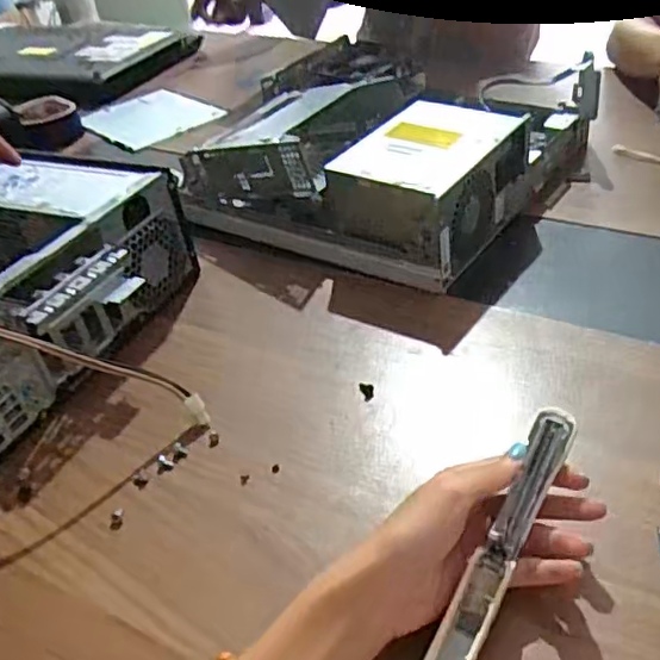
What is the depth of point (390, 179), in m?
0.666
